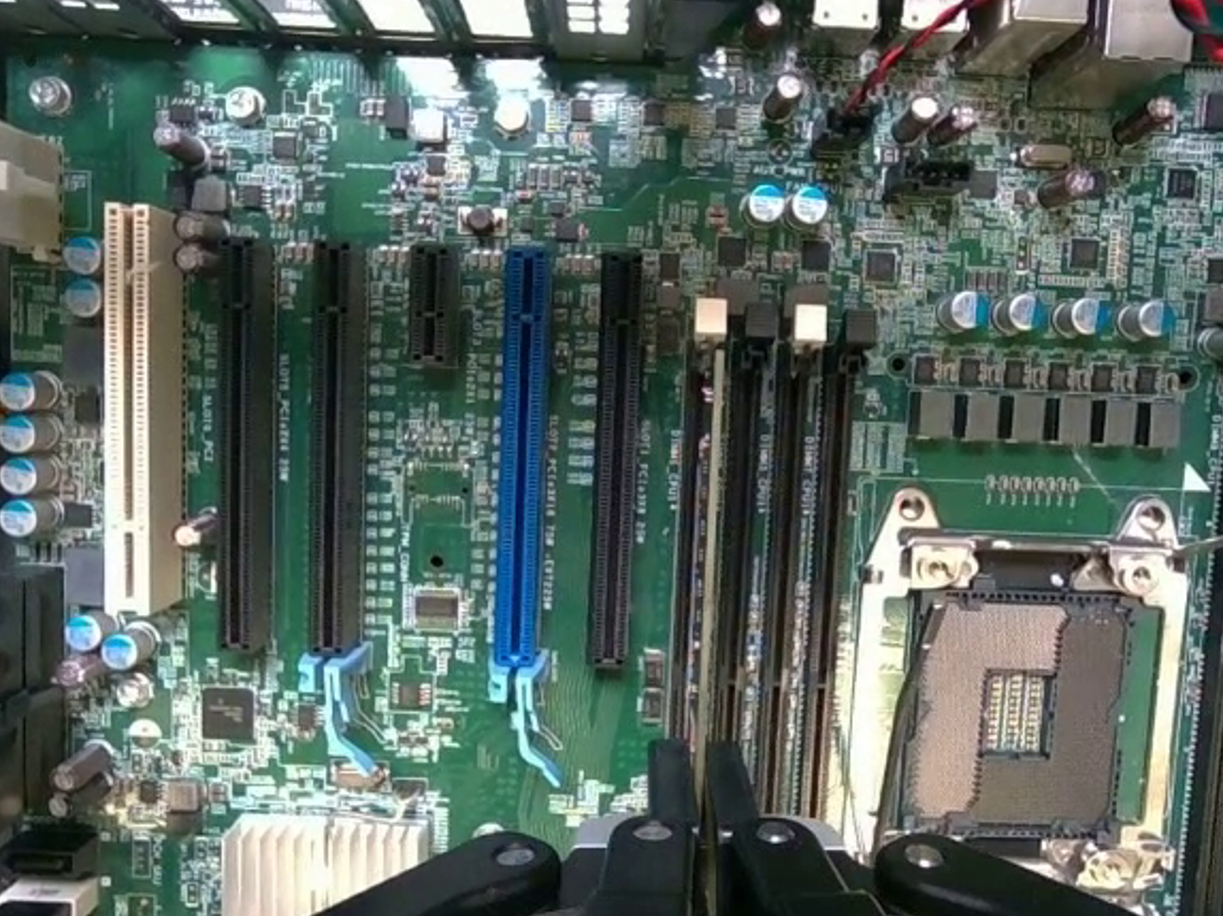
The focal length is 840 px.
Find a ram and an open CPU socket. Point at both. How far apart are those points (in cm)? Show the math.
Ram: at (710, 531), depth ≈ 18.7 cm
Open CPU socket: at (1025, 710), depth ≈ 19.4 cm
Gap across the image ≈ 8.6 cm
Depth gap = 19.4 − 18.7 = 0.7 cm
Total distance = √(gap across the image² + depth gap²) = √(8.6² + 0.7²) = 8.6 cm
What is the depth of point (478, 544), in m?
0.191
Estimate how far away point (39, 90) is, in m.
0.180
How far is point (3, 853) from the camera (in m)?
0.189
